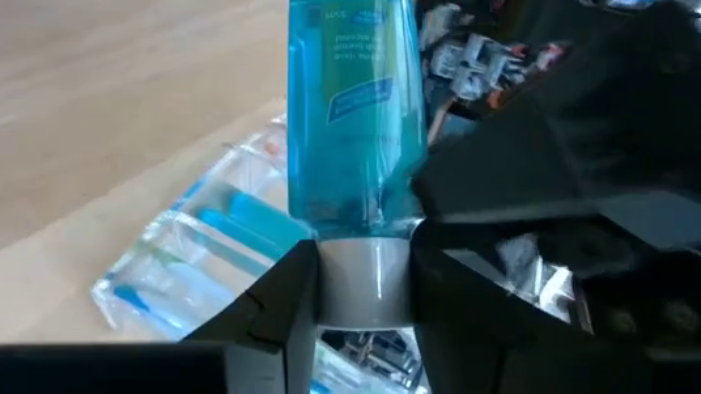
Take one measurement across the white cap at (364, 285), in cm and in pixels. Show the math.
Actual span ≈ 2.0 cm
Edge pixels: (364, 238), (364, 329)
Span in the image = 329 - 238 = 91 px
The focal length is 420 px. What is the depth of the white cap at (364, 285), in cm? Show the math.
Distance from the camera = focal length × actual span / span in the image = 420 × 2.0 / 91 = 9.2 cm
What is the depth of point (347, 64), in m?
0.104
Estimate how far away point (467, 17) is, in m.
0.522
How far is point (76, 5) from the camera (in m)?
0.146
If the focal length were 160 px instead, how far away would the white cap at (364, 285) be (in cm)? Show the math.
Distance from the camera = focal length × actual span / span in the image = 160 × 2.0 / 91 = 3.5 cm
